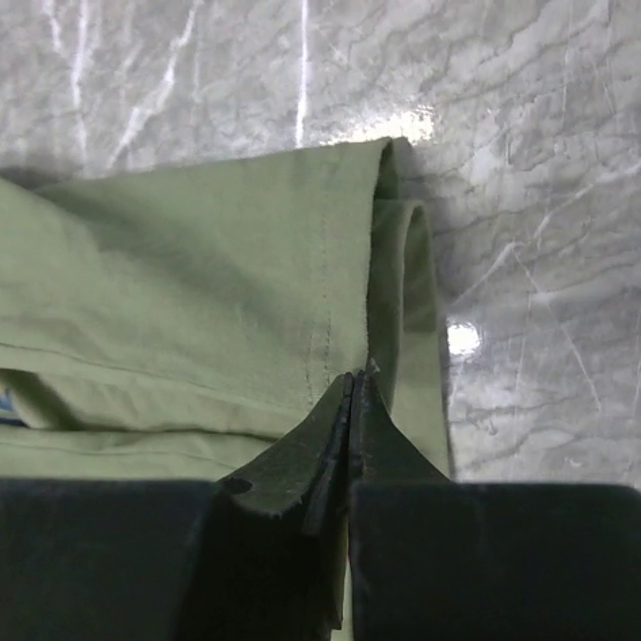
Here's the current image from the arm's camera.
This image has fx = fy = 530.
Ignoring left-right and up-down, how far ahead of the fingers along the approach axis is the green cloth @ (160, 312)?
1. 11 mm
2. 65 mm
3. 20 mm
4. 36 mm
2
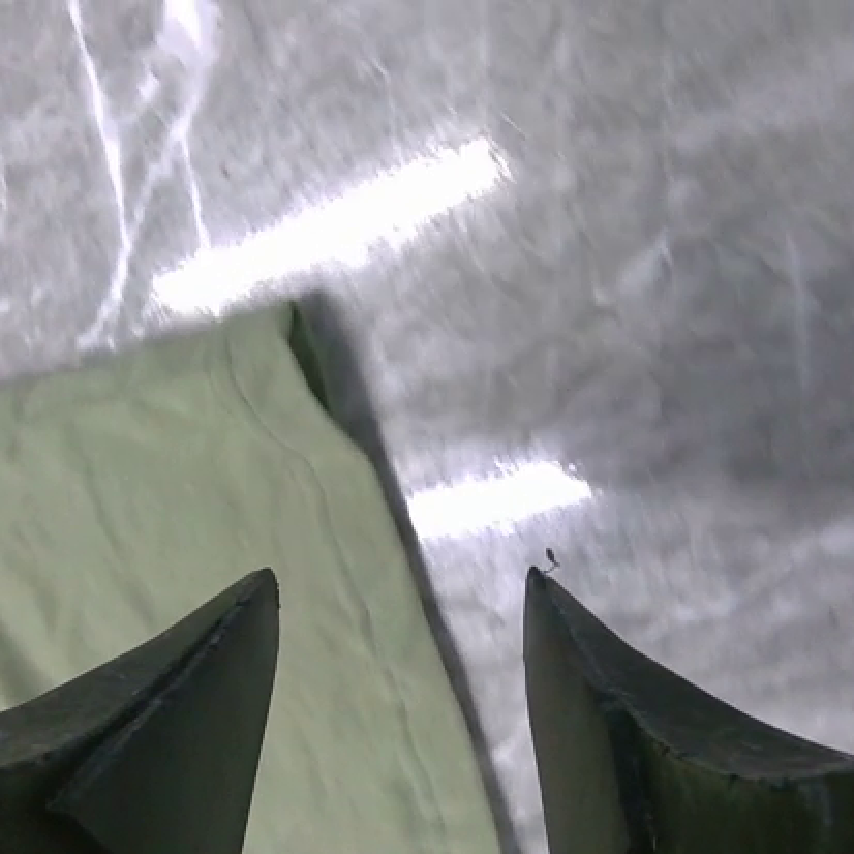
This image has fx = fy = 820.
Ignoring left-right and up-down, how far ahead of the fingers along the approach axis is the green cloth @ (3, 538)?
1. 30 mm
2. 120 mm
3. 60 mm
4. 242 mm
3
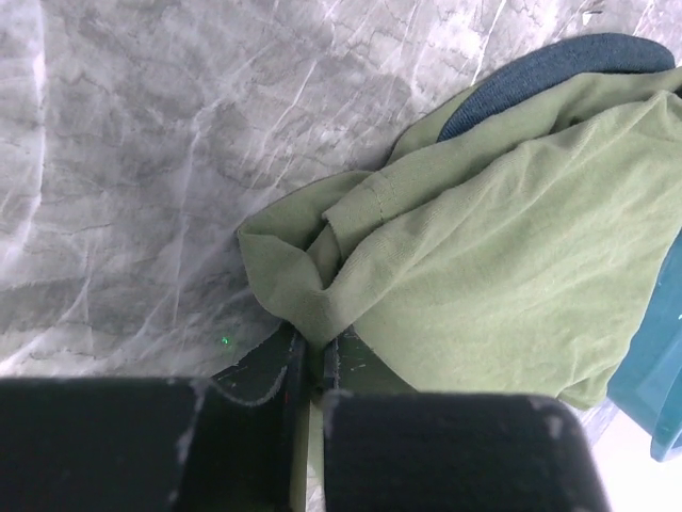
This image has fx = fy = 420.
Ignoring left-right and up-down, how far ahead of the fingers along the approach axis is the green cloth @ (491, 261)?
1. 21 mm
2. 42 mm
1
